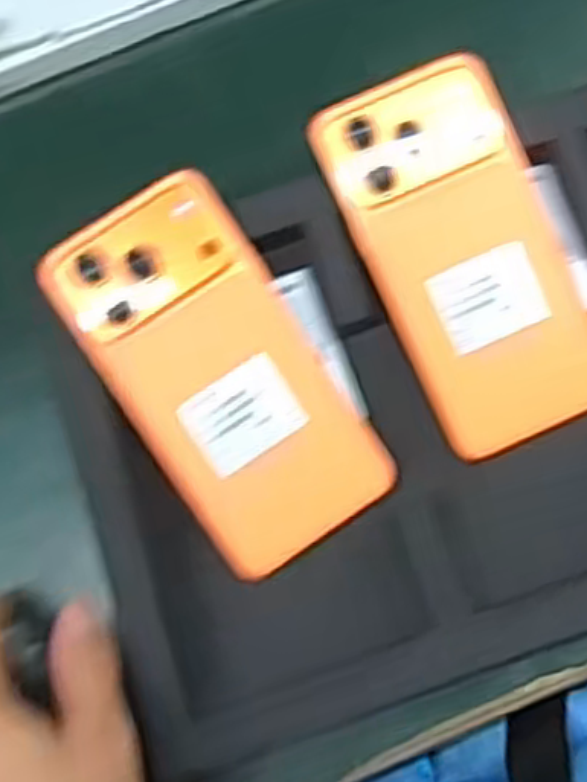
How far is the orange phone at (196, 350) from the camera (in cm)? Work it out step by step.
Edges: (108, 213), (327, 538)
True span parallel to the image plane: about 16.4 cm
Span in pixels = sqrt((327 - 108)^2 + (538 - 213)^2) = 392 px
Focal length: about 1030 px
Depth = focal length * true span / span in pixels = 1030 * 16.4 / 392 = 43.1 cm
